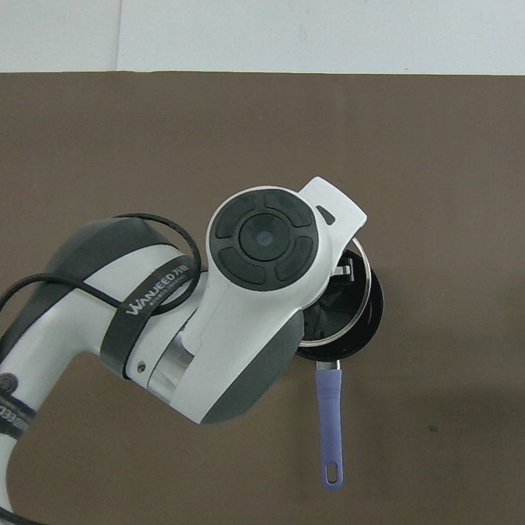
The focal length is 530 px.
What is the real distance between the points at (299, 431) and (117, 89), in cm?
66.0
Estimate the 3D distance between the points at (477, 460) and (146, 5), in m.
0.96
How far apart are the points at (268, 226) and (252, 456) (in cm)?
60.4
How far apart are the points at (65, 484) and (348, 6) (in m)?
0.93
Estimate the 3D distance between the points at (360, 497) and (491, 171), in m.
0.58
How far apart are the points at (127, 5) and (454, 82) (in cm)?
59.3
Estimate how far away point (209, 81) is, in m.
0.93
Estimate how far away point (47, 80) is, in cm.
92.9
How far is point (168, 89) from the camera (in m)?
0.93
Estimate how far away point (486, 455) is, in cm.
84.9
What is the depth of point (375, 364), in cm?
86.1
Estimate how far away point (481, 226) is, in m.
0.90
